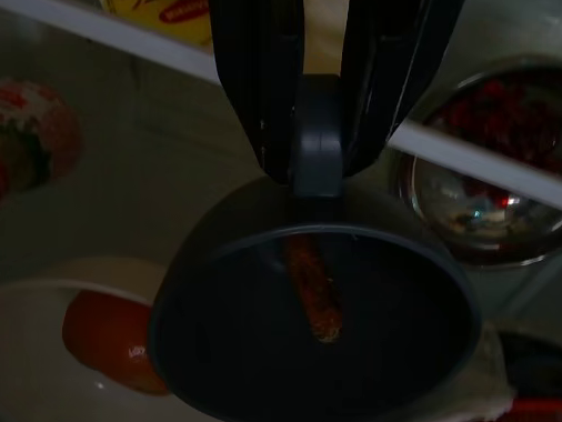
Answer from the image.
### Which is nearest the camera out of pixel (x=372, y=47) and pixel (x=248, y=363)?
Pixel (x=372, y=47)

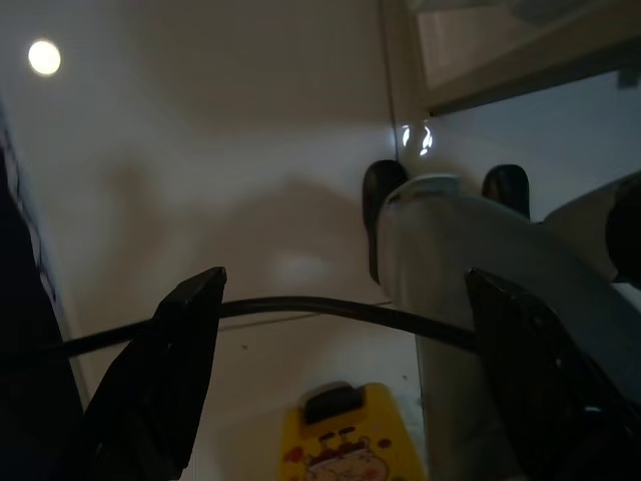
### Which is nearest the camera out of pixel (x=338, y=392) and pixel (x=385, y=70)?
Pixel (x=385, y=70)

